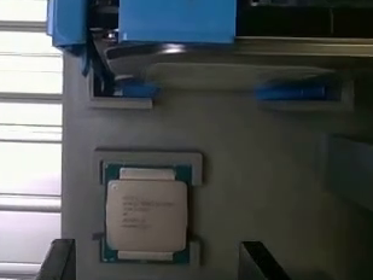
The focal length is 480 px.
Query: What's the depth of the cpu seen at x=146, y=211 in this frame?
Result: 24.7 cm
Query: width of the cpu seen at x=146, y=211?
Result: 4.3 cm
